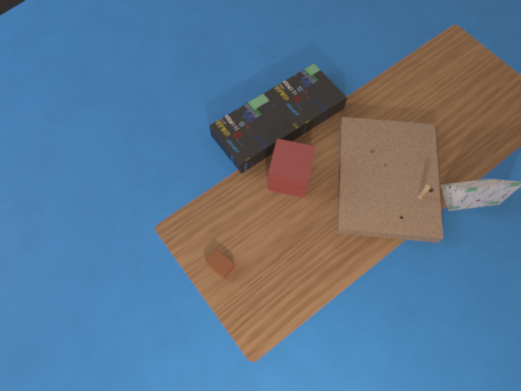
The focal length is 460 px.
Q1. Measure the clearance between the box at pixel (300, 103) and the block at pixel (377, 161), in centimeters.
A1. 1.9 centimeters

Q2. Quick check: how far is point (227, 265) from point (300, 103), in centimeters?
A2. 28.6 centimeters

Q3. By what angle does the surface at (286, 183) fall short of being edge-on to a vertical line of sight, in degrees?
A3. 0°

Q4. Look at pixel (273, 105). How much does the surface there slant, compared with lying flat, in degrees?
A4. 0°

